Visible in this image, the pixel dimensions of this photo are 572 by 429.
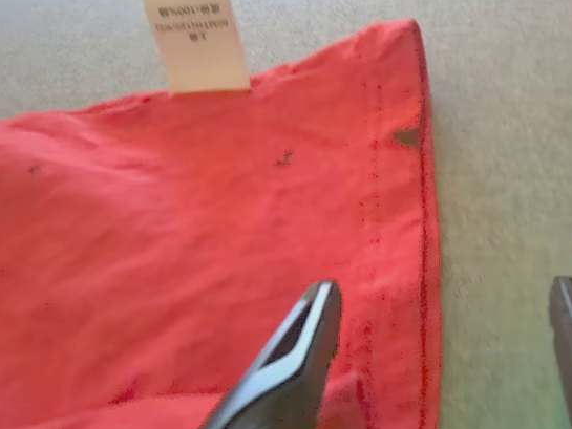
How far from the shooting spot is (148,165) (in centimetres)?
17.4

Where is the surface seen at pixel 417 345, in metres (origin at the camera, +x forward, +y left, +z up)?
(0.111, -0.028, -0.029)

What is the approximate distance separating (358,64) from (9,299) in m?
0.12

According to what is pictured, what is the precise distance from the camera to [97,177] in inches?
6.63

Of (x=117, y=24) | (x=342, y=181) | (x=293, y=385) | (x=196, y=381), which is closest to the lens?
(x=293, y=385)

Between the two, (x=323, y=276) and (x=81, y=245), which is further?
(x=81, y=245)

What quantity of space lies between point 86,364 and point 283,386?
0.229 ft

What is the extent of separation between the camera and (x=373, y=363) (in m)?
0.11

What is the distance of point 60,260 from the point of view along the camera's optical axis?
0.513 ft

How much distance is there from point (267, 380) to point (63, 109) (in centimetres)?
16.6

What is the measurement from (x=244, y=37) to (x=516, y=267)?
150mm

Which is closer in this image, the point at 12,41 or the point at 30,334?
the point at 30,334

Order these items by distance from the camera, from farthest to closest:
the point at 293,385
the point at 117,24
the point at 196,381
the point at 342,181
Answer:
the point at 117,24, the point at 342,181, the point at 196,381, the point at 293,385

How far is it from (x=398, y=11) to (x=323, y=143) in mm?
81

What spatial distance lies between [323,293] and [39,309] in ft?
0.27

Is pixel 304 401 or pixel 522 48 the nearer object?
pixel 304 401

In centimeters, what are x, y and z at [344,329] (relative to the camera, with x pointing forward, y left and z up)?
(11.8, -1.3, -2.6)

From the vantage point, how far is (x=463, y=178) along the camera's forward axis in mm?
140

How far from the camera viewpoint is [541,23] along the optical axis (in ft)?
0.57

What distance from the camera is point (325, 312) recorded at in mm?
100

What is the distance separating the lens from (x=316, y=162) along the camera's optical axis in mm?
155

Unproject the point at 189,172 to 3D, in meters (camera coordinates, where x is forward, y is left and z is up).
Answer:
(0.168, 0.027, 0.012)

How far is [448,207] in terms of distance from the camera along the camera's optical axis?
0.14 metres
